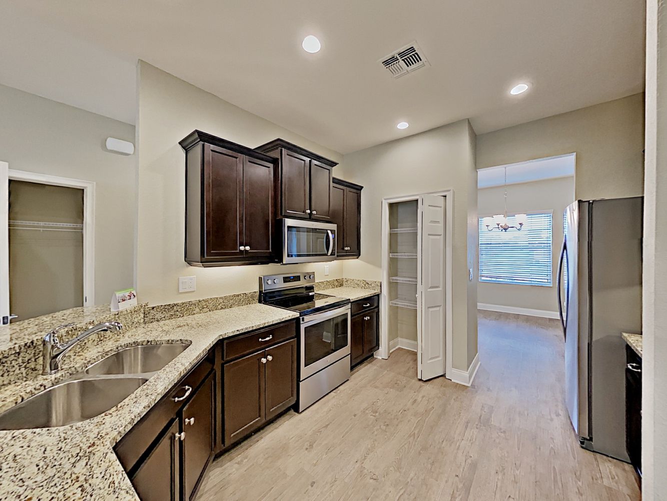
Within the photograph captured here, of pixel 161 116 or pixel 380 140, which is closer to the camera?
pixel 161 116

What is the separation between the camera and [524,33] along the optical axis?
1.80 meters

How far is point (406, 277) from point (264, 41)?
312 centimetres

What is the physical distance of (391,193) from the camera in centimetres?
363

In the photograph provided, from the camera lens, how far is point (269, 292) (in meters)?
2.89

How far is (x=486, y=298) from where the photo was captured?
6.52m

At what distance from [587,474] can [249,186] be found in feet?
10.8

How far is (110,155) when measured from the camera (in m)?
2.92

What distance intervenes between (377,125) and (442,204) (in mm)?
1220

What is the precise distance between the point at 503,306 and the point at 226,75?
6.92 m

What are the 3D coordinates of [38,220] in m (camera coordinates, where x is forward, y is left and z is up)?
(2.65, 2.95, 0.30)

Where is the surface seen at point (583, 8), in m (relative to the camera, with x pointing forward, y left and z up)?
(1.62, -1.52, 1.47)

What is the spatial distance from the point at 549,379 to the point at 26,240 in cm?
575

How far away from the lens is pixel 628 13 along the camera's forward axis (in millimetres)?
1646

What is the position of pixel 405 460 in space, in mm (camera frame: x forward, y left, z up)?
(1920, -518, -1518)

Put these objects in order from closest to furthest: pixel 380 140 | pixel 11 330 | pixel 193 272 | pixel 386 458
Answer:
1. pixel 11 330
2. pixel 386 458
3. pixel 193 272
4. pixel 380 140

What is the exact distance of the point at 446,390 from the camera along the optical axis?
9.42ft

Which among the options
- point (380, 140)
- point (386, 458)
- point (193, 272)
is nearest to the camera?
point (386, 458)

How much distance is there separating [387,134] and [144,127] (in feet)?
8.61

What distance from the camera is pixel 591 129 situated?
268 cm

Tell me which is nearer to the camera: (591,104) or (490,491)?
(490,491)

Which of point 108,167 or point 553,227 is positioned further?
point 553,227

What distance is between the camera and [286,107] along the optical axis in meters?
2.78
